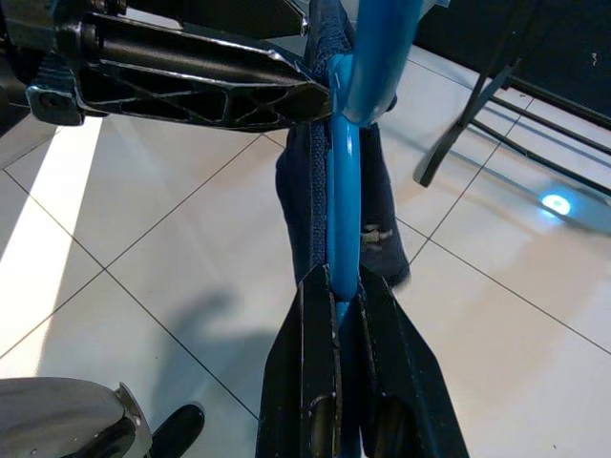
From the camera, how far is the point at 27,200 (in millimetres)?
974

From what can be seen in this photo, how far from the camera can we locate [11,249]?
0.913 m

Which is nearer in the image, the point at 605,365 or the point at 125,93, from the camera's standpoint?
the point at 125,93

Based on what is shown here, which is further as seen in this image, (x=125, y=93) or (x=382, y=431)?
(x=125, y=93)

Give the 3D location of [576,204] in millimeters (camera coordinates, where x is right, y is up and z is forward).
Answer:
(637, 36, 906)

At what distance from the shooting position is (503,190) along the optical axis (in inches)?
36.73

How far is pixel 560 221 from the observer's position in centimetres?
88.8

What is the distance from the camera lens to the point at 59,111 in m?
0.097

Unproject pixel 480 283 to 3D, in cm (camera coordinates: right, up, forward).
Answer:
(37.3, -13.7, 82.3)

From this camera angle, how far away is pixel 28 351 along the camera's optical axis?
31.70 inches

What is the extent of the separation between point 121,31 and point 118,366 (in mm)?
856

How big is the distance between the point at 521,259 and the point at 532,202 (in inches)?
6.14

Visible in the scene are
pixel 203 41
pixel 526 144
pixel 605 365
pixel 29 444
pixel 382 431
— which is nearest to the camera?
pixel 382 431

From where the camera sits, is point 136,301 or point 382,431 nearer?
point 382,431

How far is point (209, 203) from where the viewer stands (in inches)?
37.81

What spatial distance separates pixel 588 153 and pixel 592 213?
17.8cm

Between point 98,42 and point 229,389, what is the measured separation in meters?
0.785

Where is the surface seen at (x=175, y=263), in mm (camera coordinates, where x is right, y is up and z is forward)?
(-306, -101, 892)

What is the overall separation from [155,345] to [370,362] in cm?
84.3

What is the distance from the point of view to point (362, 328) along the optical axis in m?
0.075

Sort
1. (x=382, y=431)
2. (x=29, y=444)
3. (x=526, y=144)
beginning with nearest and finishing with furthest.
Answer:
(x=382, y=431) → (x=29, y=444) → (x=526, y=144)

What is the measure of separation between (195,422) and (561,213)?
917 mm

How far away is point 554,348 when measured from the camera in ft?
2.476
